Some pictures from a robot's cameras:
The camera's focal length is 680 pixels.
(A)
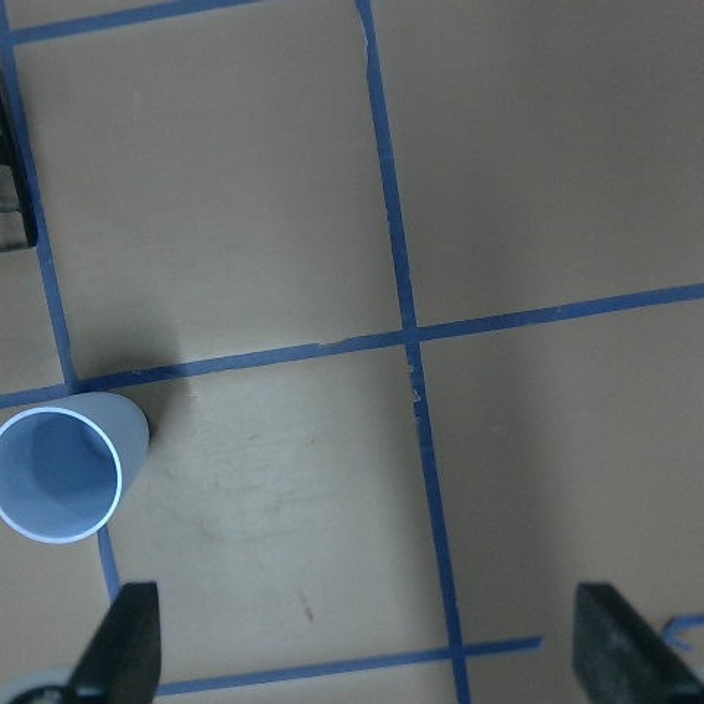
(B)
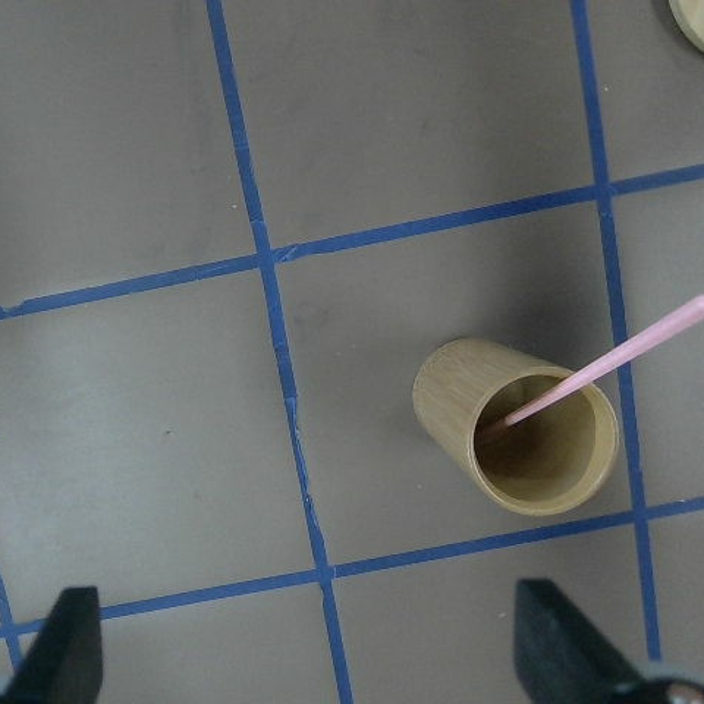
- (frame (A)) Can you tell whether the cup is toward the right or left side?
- left
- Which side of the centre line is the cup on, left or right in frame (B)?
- right
